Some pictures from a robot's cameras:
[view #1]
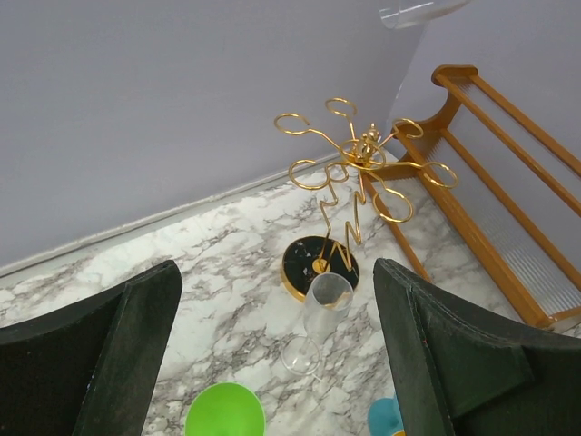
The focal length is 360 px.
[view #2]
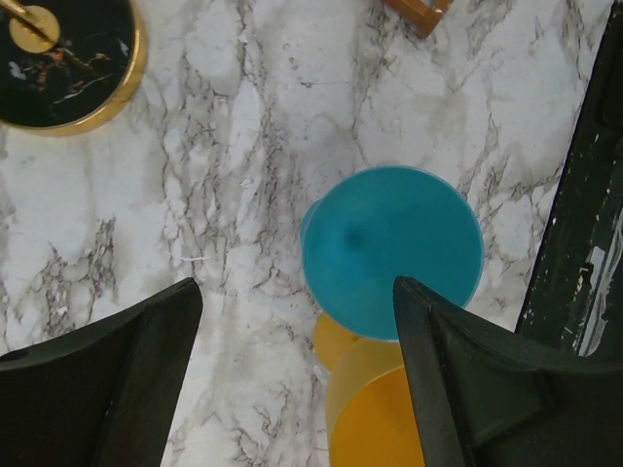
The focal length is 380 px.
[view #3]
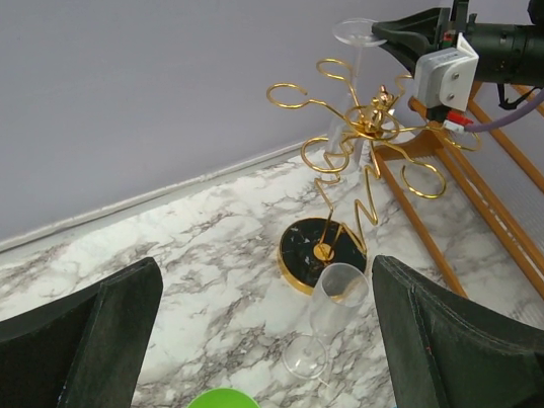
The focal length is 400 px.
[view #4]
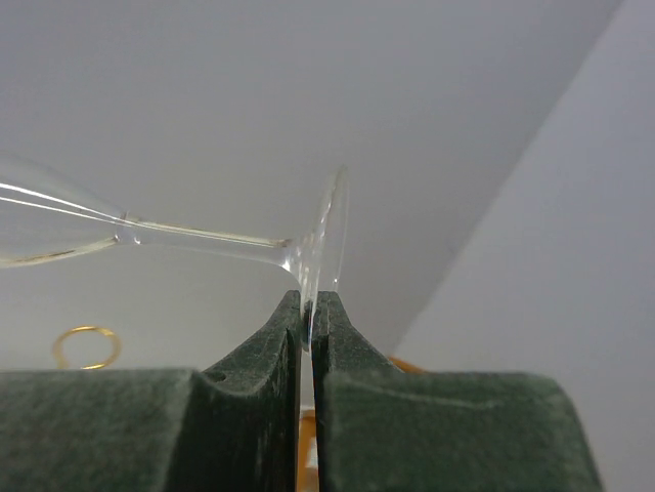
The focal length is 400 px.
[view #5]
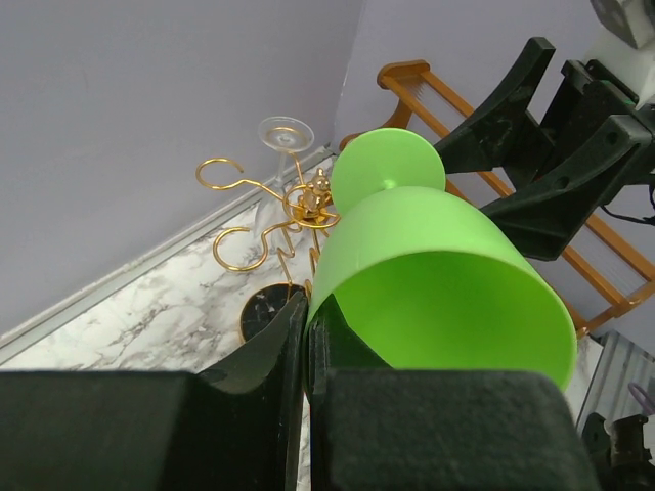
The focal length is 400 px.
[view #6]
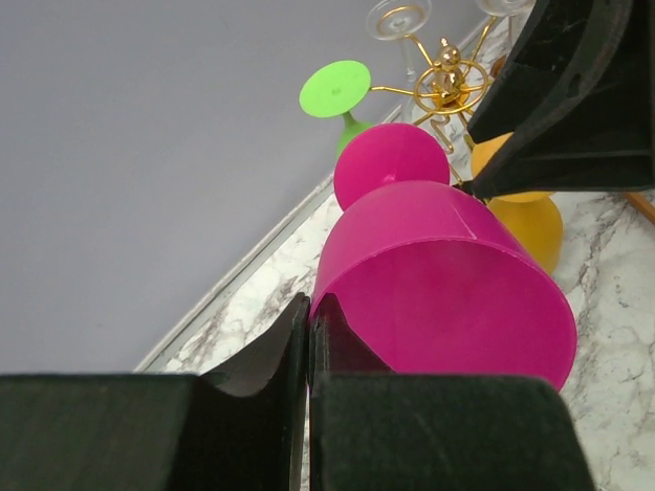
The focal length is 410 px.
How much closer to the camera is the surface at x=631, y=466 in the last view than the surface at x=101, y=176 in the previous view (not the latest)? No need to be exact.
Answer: 11 centimeters
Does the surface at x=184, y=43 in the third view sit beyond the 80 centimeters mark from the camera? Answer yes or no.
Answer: no
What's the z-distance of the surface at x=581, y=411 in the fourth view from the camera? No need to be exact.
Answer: 39 centimeters
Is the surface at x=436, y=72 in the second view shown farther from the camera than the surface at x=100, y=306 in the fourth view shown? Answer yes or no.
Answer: no
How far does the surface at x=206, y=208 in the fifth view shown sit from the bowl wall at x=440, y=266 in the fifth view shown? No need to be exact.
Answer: 67 centimeters
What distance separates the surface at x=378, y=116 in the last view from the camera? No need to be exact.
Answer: 77 centimeters
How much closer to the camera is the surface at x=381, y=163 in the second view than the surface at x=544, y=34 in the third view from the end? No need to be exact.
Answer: 10 centimeters
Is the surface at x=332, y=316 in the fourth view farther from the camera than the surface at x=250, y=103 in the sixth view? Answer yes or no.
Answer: no
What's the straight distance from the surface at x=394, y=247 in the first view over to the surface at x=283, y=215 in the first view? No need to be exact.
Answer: 25 centimeters
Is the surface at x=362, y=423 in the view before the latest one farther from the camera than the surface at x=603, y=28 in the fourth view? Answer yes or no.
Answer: no
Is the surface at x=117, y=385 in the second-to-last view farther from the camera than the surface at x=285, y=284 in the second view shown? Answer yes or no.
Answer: no
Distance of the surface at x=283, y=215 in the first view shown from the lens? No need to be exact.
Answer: 79 centimeters
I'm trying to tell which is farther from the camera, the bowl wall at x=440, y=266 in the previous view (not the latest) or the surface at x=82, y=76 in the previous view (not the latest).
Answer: the surface at x=82, y=76 in the previous view (not the latest)
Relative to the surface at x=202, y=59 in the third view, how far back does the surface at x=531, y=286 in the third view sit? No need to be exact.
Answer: 10 centimeters
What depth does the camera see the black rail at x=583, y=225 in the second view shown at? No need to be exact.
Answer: 35 centimeters
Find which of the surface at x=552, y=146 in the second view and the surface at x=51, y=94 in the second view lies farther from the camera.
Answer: the surface at x=552, y=146 in the second view
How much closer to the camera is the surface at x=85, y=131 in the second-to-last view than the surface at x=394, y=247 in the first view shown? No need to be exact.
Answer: 30 centimeters
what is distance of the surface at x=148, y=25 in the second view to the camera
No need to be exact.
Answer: 32 centimeters
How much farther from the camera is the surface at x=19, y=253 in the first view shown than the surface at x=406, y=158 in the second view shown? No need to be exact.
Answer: 27 centimeters
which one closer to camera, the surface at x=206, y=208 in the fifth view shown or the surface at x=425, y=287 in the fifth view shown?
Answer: the surface at x=425, y=287 in the fifth view shown
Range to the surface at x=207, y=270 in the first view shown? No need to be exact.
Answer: 67 centimeters
